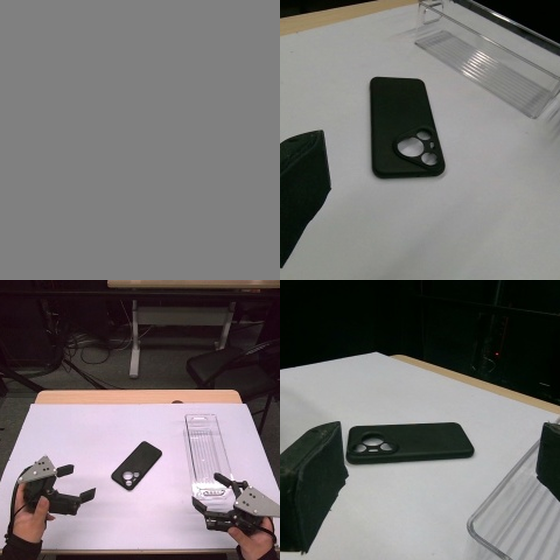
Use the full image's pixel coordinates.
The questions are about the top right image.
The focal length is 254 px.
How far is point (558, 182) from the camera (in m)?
0.301
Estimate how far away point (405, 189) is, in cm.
25.6
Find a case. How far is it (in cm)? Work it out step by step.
Location: (402, 125)
Endpoints: (371, 128), (435, 126)
Span in the image = √((435 − 371)² + (128 − 126)²) = 64 px
Actual span ≈ 7.6 cm
Distance = focal length × actual span / span in the image = 254 × 7.6 / 64 = 30.2 cm
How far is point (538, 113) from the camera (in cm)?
37.3
